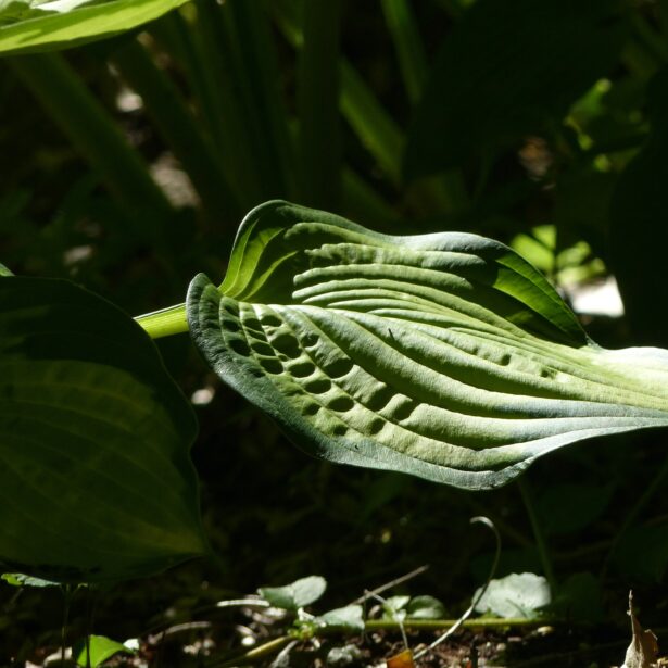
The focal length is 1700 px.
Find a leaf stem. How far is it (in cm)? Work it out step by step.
Position in the image: (164, 322)
Opposite edges: (139, 325), (186, 319)
Apparent span = sqrt((186 - 139)^2 + (325 - 319)^2) = 47 px
Real span ≈ 1.7 cm
Distance = focal length * real span / apparent span = 1700 * 1.7 / 47 = 61.5 cm
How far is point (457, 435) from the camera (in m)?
0.547
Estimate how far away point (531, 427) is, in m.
0.544
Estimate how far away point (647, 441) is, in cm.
85.5
